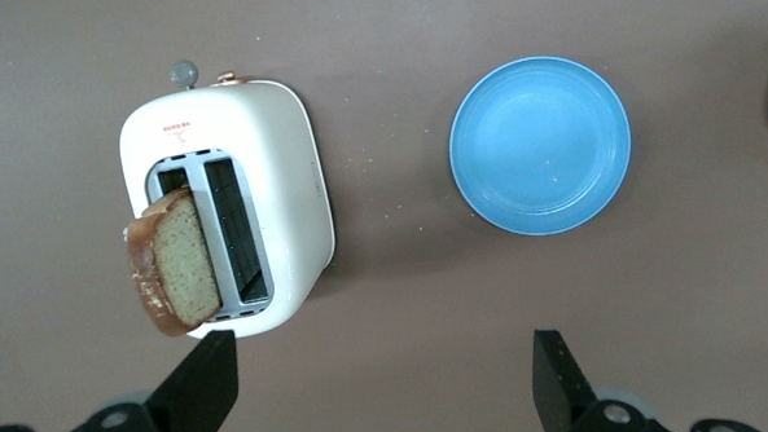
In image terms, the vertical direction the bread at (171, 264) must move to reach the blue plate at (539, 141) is up.
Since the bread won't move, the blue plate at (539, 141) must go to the left in the image to meet it.
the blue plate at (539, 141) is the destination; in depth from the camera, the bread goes farther
